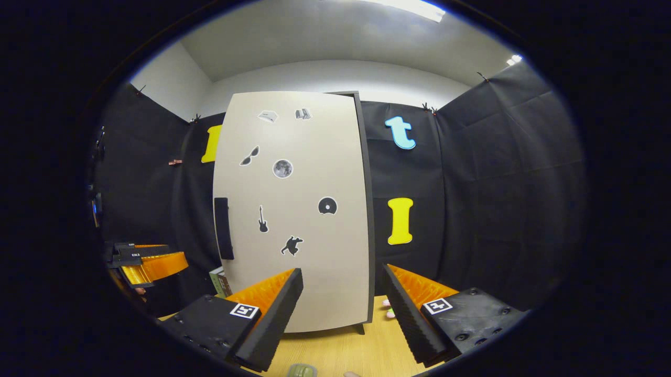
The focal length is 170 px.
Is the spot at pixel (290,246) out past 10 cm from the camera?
yes
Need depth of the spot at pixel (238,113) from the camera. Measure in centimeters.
The camera is 30.7 cm from the spot at pixel (238,113).
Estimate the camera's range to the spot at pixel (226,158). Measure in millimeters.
Depth: 294 mm.
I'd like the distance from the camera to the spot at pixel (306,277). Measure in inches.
Around 12.1 in.
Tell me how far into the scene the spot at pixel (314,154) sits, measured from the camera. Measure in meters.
It's about 0.341 m away.
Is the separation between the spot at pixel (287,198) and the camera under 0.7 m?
yes
